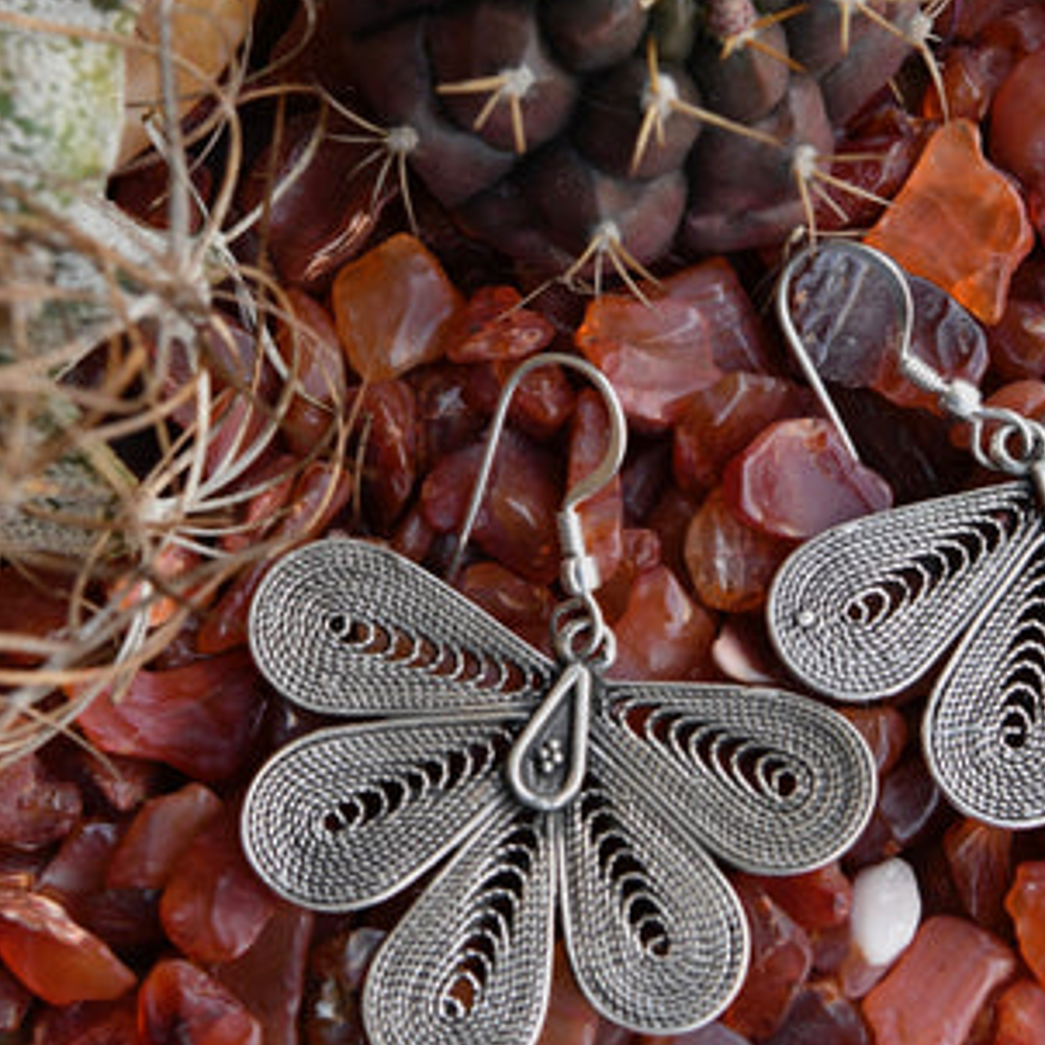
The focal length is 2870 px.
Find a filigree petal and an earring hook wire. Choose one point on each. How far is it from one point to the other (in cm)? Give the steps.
Filigree petal: at (382, 638), depth: about 18.4 cm
Earring hook wire: at (949, 392), depth: about 18.7 cm
Offset in the image plane: about 4.0 cm
Depth offset = 18.7 - 18.4 = 0.3 cm
Distance = sqrt(offset in the image plane^2 + depth offset^2) = sqrt(4.0^2 + 0.3^2) = 4.0 cm
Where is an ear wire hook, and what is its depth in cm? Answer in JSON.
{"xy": [569, 527], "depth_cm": 18.4}
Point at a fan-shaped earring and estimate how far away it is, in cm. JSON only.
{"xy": [527, 797], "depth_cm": 18.2}
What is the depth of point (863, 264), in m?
0.189
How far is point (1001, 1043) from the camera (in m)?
0.179
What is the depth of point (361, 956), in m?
0.178
